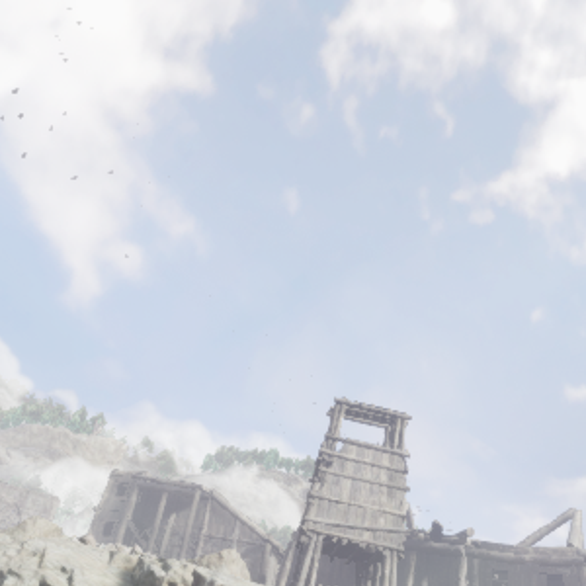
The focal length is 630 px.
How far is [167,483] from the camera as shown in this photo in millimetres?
41513

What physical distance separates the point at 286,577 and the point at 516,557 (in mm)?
11687

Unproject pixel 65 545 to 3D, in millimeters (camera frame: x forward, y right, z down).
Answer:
(15768, -5960, 6841)

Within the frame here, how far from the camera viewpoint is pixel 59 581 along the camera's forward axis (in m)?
14.1

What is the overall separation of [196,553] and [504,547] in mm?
21480

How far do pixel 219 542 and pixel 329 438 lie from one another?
21149 mm

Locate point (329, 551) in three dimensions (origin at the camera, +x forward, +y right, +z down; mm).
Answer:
(24075, 1479, 10758)

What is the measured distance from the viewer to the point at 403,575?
28.9 metres

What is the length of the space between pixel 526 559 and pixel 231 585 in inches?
754

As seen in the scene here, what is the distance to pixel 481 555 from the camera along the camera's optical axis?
2804 centimetres

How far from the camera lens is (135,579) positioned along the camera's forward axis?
48.9 feet

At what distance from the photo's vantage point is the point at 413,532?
27.8m

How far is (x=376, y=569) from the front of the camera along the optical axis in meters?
24.0

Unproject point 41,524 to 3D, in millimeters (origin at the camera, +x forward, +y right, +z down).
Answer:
(16695, -6925, 6617)

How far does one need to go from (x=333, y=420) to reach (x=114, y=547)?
34.9 feet

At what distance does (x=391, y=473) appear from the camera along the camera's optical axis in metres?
23.5

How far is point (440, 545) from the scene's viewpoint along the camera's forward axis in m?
27.0
